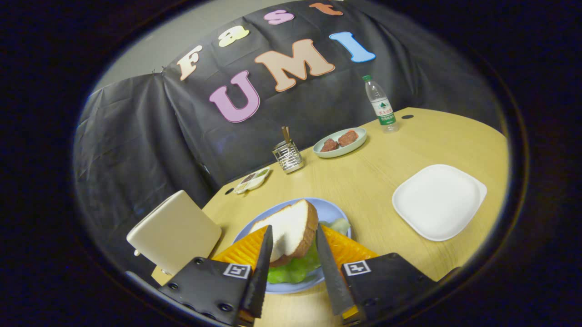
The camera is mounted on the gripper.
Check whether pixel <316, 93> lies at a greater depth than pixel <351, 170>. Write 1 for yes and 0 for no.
1
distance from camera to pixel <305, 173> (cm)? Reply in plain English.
Roughly 47.1 cm from the viewpoint.
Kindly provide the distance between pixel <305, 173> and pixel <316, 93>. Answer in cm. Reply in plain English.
54.7 cm
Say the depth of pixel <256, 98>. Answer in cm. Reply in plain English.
The depth is 75.2 cm.
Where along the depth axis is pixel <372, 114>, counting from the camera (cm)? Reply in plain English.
That's 70.4 cm.
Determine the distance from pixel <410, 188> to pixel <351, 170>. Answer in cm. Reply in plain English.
18.4 cm or so.
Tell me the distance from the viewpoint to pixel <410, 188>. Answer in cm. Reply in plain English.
I'd estimate 18.7 cm.
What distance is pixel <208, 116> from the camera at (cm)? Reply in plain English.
The depth is 82.3 cm.
